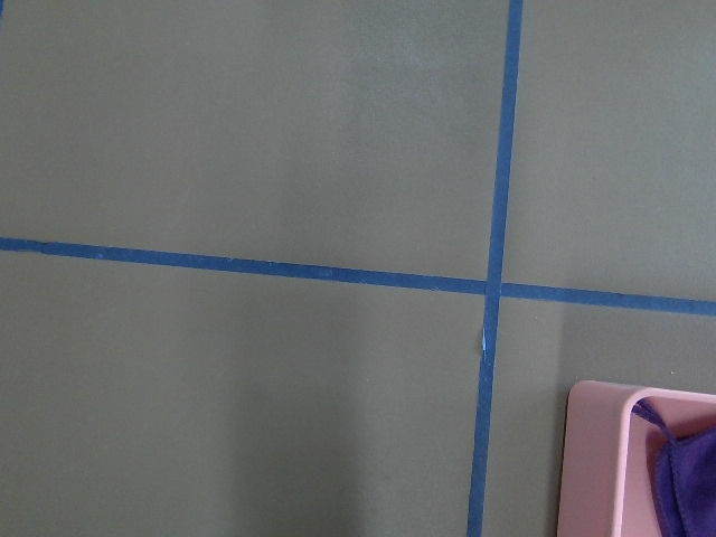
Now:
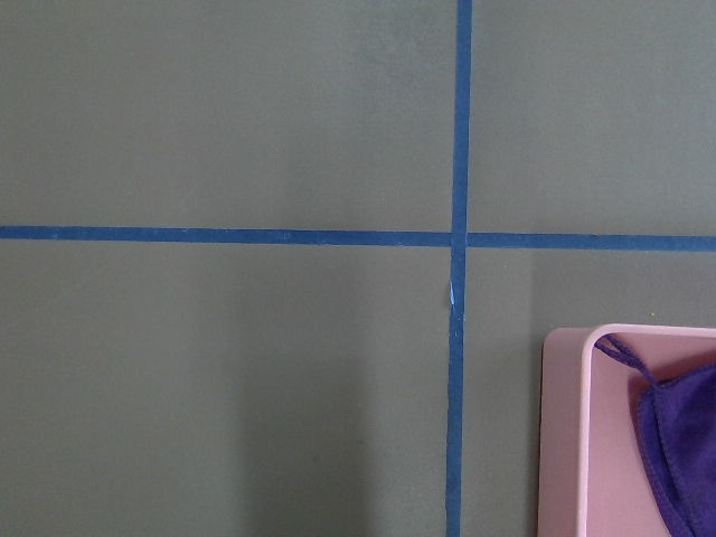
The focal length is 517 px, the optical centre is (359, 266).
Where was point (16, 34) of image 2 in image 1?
[77, 57]
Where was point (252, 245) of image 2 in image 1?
[294, 279]
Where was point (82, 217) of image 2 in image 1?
[128, 239]
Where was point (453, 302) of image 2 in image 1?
[485, 348]
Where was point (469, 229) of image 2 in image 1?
[503, 280]
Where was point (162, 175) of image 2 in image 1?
[211, 204]
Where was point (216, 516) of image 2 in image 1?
out of view
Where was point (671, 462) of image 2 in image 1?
[685, 516]
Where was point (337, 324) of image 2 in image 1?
[371, 362]
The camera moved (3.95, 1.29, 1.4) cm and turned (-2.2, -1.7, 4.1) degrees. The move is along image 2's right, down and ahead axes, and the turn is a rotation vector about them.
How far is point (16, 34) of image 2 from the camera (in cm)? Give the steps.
Same point in image 1: (77, 57)
Lens distortion: small
With the camera's turn undone = (77, 57) rotated by (2.2, 1.7, -4.1) degrees = (78, 57)
Shift in x = 78 - 16 = 62 px
Pixels from centre = 78 - 359 = -281 px
Depth = (focal length · move right - pixels from centre · move ahead) / shift = (517 · 3.95 - (-281) · 1.4) / 62 = (2042.15 - (-393.4)) / 62 = 2435.55 / 62 = 39.3 cm
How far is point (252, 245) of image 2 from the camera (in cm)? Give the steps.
Same point in image 1: (294, 279)
Lens distortion: small
With the camera's turn undone = (294, 279) rotated by (2.2, 1.7, -4.1) degrees = (310, 263)
Shift in x = 310 - 252 = 58 px
Pixels from centre = 310 - 359 = -49 px
Depth = (focal length · move right - pixels from centre · move ahead) / shift = (517 · 3.95 - (-49) · 1.4) / 58 = (2042.15 - (-68.6)) / 58 = 2110.75 / 58 = 36.4 cm
